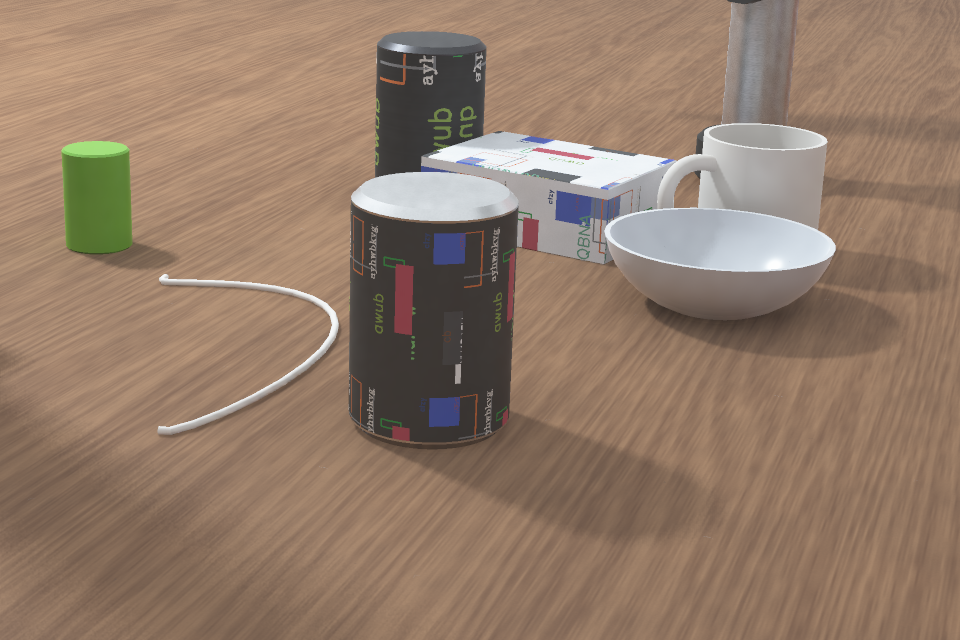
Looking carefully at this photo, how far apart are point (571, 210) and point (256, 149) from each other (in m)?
0.348

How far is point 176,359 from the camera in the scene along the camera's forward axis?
0.826 m

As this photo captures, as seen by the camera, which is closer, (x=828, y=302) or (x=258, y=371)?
(x=258, y=371)

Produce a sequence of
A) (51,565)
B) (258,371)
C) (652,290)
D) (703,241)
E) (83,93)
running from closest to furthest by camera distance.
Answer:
(51,565) → (258,371) → (652,290) → (703,241) → (83,93)

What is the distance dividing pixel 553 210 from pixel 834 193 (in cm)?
28.2

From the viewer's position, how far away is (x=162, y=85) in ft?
4.885

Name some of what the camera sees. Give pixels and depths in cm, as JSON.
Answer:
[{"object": "cylinder", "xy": [97, 197], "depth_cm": 97.8}]

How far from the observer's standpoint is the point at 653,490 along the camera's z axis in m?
0.698

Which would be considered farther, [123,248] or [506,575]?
[123,248]

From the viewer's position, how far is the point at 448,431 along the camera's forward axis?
72.5 centimetres

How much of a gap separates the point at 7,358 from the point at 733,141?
0.477 m

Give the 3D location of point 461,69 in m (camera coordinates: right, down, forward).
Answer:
(-0.012, -0.165, 1.087)

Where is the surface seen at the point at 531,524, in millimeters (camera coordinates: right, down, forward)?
(21, 82, 662)

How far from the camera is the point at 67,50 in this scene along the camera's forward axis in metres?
1.640

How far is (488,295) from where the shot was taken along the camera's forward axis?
71.3cm

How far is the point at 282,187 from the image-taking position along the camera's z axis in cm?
115.8

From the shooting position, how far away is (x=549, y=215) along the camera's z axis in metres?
1.018

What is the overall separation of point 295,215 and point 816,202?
338 mm
